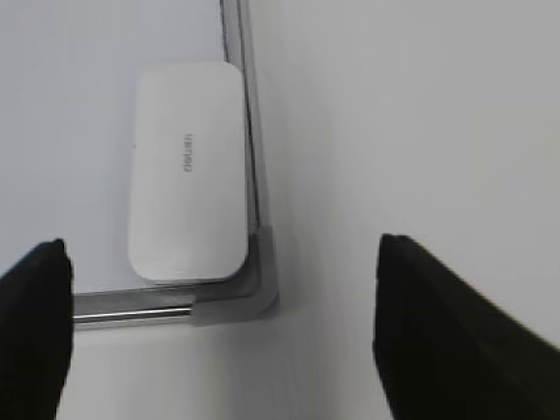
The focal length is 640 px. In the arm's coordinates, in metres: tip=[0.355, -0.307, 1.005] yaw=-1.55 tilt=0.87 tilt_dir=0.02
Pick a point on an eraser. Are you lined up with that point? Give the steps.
Eraser: pixel (187, 172)
Going straight down, the gripper lands at: (213, 389)
Gap right in the image ≈ -0.013 m
Gap up in the image ≈ 0.105 m
Image right, in the arm's axes = (cos(yaw), sin(yaw)) = (cos(-1.55), sin(-1.55)) = (0.021, -1.000)
Image up, in the arm's axes = (-sin(yaw), cos(yaw)) = (1.000, 0.021)
Move = gap right * image right + gap up * image up = -0.013 * (0.021, -1.000) + 0.105 * (1.000, 0.021) = (0.105, 0.015) m
New position = tip + move = (0.355, -0.307) + (0.105, 0.015) = (0.460, -0.292) m
Distance to move = sqrt(0.105^2 + 0.015^2) = 0.106 m
Lined up (within 0.02 m)? 0.106 >= 0.02, so no
